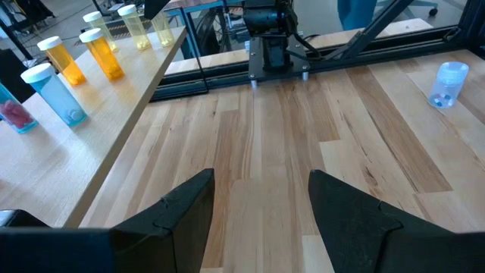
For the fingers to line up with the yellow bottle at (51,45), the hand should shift 10 inches to the left.
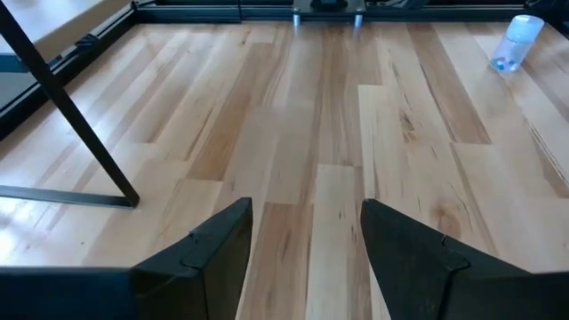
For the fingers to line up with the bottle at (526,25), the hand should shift 11 inches to the right.
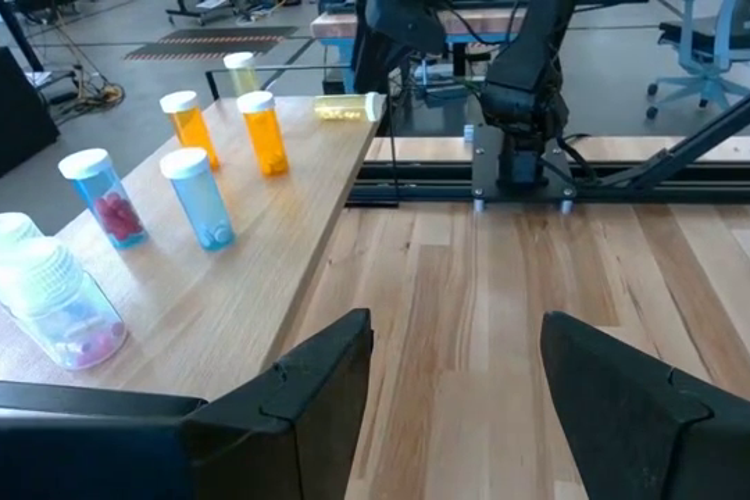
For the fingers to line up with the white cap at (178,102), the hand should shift 8 inches to the left.
